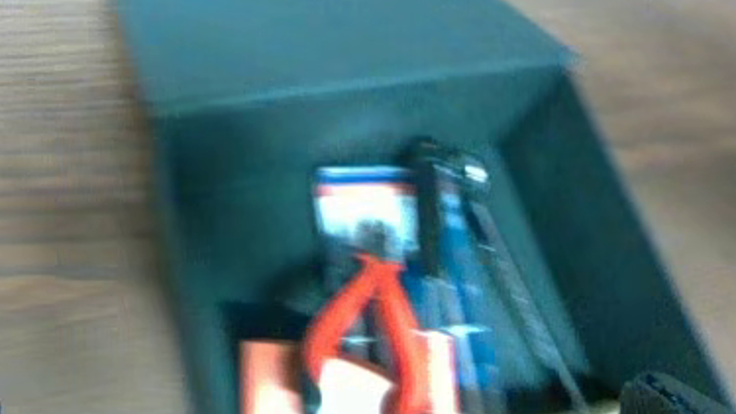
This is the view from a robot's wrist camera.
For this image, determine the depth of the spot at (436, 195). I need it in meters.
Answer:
0.312
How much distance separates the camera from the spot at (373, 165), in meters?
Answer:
0.341
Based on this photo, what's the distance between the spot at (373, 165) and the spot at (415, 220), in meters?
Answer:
0.048
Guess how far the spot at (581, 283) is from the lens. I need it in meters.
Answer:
0.327
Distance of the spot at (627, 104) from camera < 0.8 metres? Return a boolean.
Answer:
True
